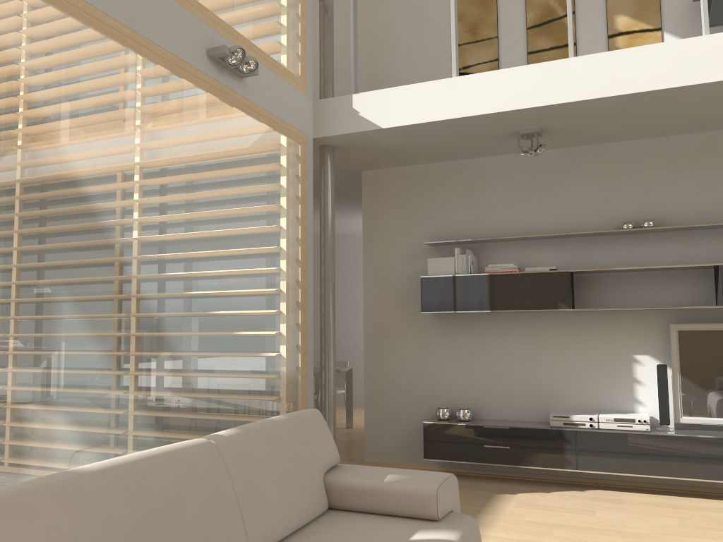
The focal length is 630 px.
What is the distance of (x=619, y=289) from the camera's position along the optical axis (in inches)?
194

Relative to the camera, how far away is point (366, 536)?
2421mm

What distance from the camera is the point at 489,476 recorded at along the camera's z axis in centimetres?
517

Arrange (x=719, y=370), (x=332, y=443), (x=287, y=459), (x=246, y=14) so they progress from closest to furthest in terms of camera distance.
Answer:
1. (x=287, y=459)
2. (x=332, y=443)
3. (x=246, y=14)
4. (x=719, y=370)

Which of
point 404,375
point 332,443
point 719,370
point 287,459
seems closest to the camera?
point 287,459

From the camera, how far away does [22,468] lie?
2418 mm

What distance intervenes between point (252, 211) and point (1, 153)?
1.76 metres

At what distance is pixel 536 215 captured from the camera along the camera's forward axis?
5226 millimetres

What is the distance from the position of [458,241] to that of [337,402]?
535 centimetres

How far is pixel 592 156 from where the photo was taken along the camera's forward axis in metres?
5.09

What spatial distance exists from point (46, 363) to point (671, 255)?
14.2 feet

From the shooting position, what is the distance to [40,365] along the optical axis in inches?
99.0

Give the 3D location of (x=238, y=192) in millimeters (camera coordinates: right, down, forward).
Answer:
(-762, -487, 3875)

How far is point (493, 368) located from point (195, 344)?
2760 millimetres

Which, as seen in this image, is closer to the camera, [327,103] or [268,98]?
[268,98]

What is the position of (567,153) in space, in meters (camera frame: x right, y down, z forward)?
(1.70, -0.97, 5.17)

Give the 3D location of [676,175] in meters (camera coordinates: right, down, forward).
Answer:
(2.44, -0.74, 4.84)

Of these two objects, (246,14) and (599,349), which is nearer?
(246,14)

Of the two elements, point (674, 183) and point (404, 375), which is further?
point (404, 375)

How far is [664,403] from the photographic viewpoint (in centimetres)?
462

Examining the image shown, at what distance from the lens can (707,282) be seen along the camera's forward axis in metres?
4.70

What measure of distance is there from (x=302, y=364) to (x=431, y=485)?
2.05 m

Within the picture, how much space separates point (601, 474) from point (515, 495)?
80 cm
